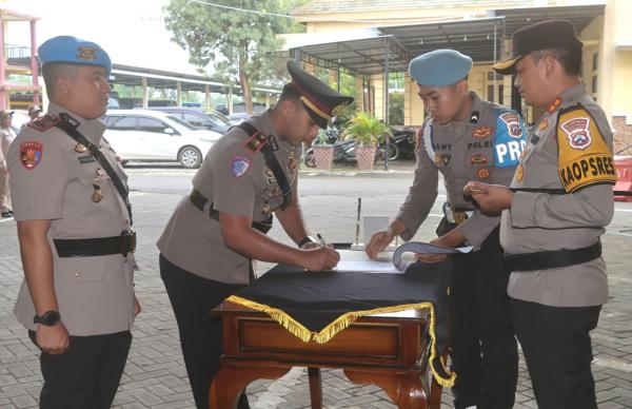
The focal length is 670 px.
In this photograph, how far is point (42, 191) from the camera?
213 centimetres

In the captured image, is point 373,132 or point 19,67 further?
point 19,67

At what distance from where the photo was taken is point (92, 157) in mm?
2293

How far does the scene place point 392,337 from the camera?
1.96m

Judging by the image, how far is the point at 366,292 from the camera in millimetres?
2111

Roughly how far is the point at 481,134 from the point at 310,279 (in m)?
1.18

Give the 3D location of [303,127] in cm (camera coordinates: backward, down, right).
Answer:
(-252, -29, -5)

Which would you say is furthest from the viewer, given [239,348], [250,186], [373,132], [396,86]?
[396,86]

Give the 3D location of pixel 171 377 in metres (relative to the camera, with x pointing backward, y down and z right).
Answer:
(-4.07, 1.06, -0.89)

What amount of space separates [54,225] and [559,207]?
65.6 inches

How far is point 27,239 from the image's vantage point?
2.14 metres

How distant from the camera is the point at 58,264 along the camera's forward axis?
88.6 inches

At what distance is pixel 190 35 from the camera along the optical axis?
95.1 ft

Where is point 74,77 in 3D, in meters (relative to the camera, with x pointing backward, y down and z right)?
(-2.29, -0.44, -0.83)

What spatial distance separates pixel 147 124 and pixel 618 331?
15.6 m

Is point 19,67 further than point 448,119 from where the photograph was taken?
Yes

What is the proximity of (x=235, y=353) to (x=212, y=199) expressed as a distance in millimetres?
784

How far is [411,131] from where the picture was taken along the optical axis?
70.6ft

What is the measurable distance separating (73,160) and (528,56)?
5.21 feet

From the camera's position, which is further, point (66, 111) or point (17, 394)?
point (17, 394)

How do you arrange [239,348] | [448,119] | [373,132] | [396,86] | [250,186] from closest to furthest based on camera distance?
[239,348]
[250,186]
[448,119]
[373,132]
[396,86]

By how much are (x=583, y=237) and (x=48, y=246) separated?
5.81 feet

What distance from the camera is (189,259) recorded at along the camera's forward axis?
8.93ft
